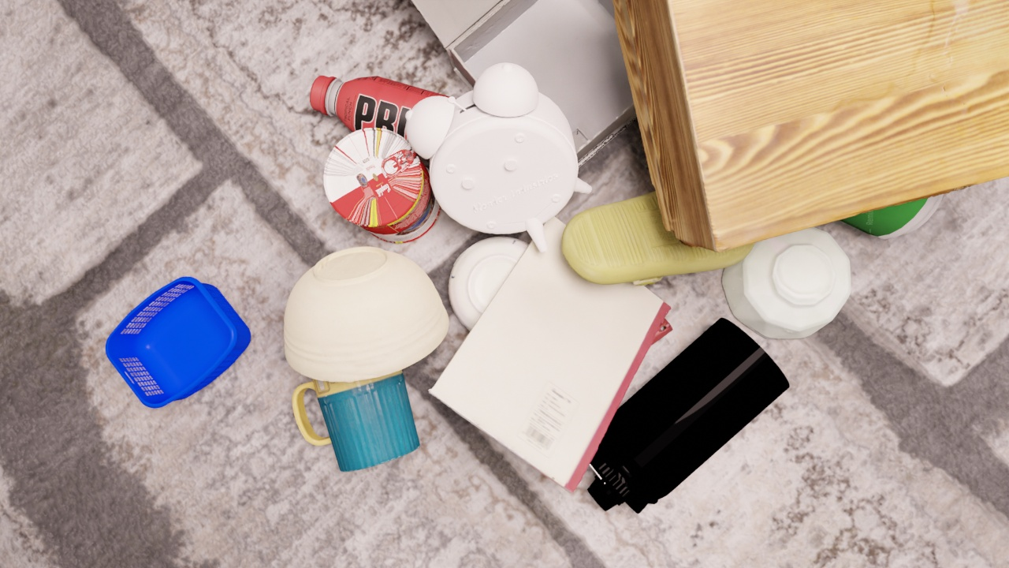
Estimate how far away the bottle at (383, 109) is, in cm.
70.7
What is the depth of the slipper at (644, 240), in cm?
67.0
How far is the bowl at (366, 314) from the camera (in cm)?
64.5
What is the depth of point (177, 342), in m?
0.68
